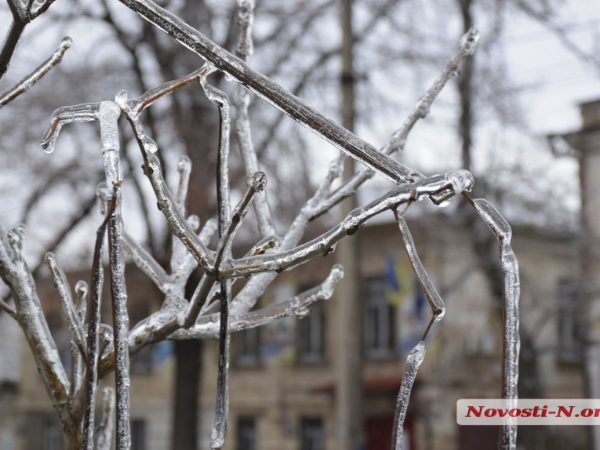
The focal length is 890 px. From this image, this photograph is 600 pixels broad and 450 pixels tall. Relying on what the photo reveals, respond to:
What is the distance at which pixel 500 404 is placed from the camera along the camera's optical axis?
166 centimetres

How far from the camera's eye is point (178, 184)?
2.29m

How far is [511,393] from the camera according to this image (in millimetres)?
1465

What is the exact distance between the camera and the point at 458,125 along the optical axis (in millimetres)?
11919

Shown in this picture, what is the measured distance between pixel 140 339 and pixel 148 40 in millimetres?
9519

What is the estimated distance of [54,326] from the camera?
19.1m

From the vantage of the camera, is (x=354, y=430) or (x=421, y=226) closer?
(x=354, y=430)

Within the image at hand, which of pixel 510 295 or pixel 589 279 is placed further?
pixel 589 279

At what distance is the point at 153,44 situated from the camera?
1092cm

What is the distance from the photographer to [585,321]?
13.9 metres

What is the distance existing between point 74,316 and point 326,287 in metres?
0.58

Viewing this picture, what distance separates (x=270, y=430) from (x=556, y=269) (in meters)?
6.50

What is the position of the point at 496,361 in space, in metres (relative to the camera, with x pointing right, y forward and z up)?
(3.39, 15.30, -2.35)

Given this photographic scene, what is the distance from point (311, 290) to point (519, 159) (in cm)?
1007

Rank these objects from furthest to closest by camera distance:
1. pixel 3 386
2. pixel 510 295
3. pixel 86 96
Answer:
pixel 3 386 > pixel 86 96 > pixel 510 295

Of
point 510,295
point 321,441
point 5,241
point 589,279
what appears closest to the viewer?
point 510,295

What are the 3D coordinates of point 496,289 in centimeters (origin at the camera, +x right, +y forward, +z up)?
(268, 1205, -88)

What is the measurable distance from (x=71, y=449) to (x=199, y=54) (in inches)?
36.0

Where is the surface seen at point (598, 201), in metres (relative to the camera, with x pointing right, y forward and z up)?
(4.73, 14.02, 0.38)

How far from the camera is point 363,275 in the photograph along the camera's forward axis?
17.0 meters

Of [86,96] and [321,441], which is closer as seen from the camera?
[86,96]

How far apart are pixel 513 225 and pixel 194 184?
183 inches

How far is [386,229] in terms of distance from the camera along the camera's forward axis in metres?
16.4
